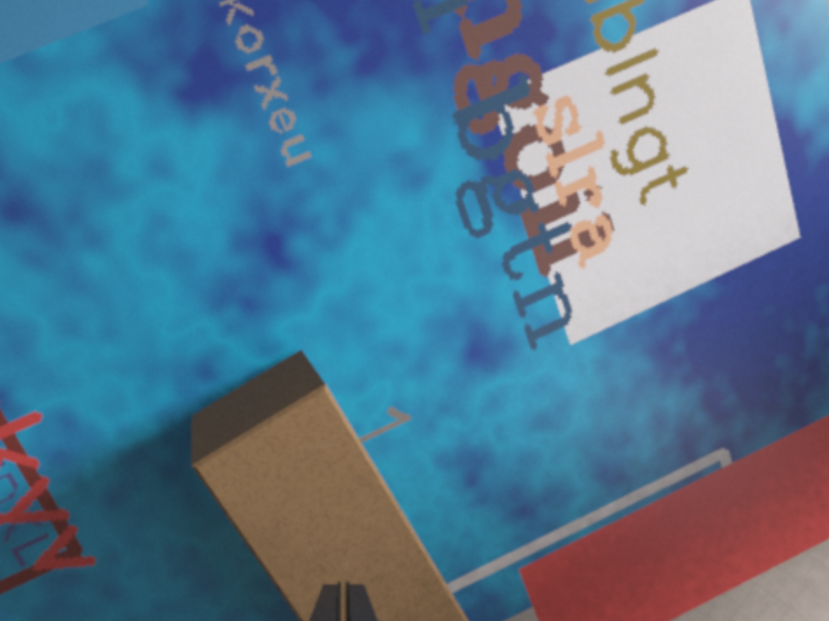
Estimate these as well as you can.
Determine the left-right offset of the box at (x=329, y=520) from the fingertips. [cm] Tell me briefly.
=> Roughly 0.3 cm to the left.
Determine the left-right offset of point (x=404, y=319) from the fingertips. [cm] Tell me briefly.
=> Roughly 1.6 cm to the right.
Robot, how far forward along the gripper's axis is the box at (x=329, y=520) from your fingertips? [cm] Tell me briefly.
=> 1.3 cm in the pointing direction.
